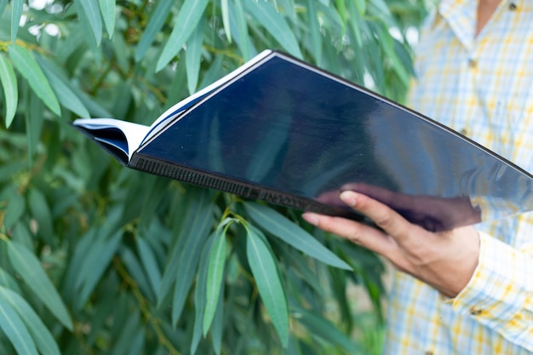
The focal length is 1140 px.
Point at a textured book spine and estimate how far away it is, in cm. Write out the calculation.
Pixel: (227, 184)
Edge pixels: (130, 162), (352, 216)
Apparent span = sqrt((352 - 130)**2 + (216 - 162)**2) = 228 px
True span ~ 20.4 cm
Distance from the camera = focal length * true span / apparent span = 1140 * 20.4 / 228 = 102.0 cm
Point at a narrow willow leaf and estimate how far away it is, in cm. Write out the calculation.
Pixel: (186, 247)
Edge pixels: (174, 317), (203, 189)
Apparent span = sqrt((203 - 174)**2 + (317 - 189)**2) = 131 px
True span ~ 13.5 cm
Distance from the camera = focal length * true span / apparent span = 1140 * 13.5 / 131 = 117.5 cm
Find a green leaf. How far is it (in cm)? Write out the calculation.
Pixel: (189, 261)
Edge pixels: (172, 323), (204, 211)
Apparent span = sqrt((204 - 172)**2 + (323 - 211)**2) = 116 px
True span ~ 11.9 cm
Distance from the camera = focal length * true span / apparent span = 1140 * 11.9 / 116 = 116.9 cm
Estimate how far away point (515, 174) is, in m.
0.945
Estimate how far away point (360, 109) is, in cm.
89.4
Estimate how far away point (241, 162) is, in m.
0.995
